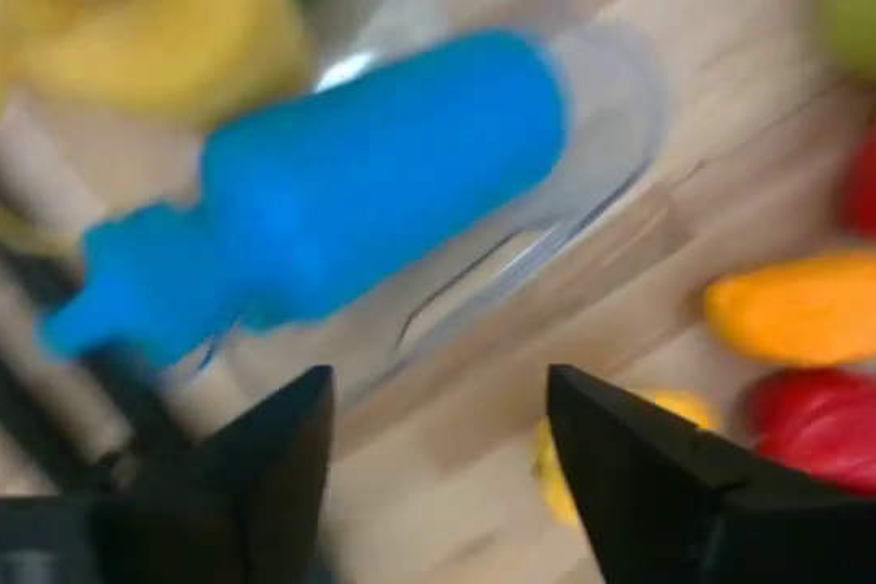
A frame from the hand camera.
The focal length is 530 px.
Query: A person faces the camera. To push the blue bottle located at (323, 193) toward the yellow bottle located at (143, 33), which way should they slide it, their left or right?
Result: right
Query: Should a planner that only sees the left half of the picture be able to grasp the yellow bottle located at (143, 33)?
Result: yes
